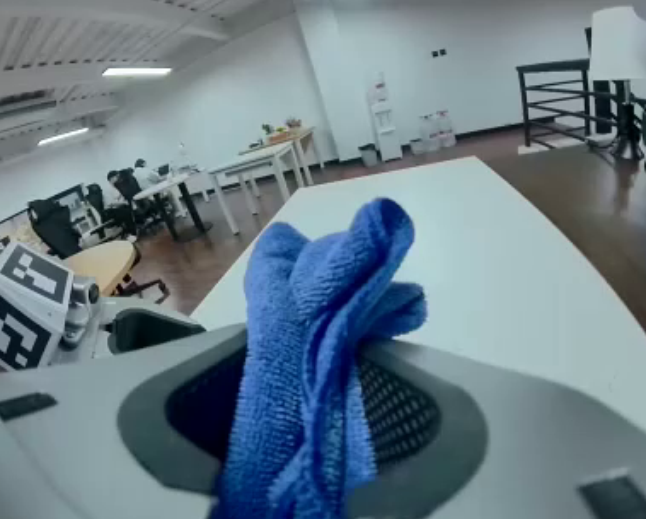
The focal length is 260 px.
Let me know the depth of the spot at <137, 103>. Round it. Say it as you would aloud.
three hundred seventy-five centimetres
please estimate depth for the spot at <65, 192>
Round it. Say it as you would aloud.
three hundred seventy-one centimetres
Say how far the spot at <137, 103> is from the spot at <334, 140>. Round it. Say it as you would aloud.
four hundred fifteen centimetres
Let me know the depth of the spot at <309, 176>. Round it. Say it as you would aloud.
three hundred fifty-five centimetres
How far do you reckon the spot at <309, 176> is from the spot at <423, 110>? Round it. Say it as you would aloud.
one hundred ninety-eight centimetres
